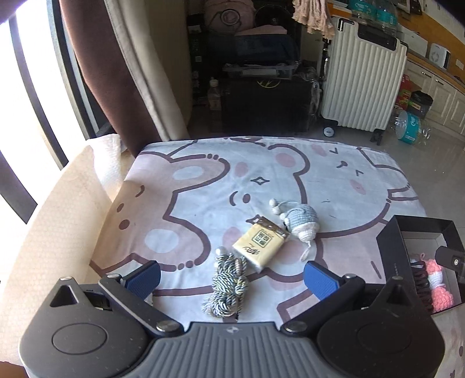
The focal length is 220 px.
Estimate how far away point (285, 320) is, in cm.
26.5
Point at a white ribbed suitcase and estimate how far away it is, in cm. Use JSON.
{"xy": [367, 59], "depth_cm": 55.5}
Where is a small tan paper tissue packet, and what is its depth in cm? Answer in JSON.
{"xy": [260, 243], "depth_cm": 31.5}
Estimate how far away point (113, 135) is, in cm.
34.2
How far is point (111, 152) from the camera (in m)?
0.378
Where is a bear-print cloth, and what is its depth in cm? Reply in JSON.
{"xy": [188, 198], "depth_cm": 41.2}
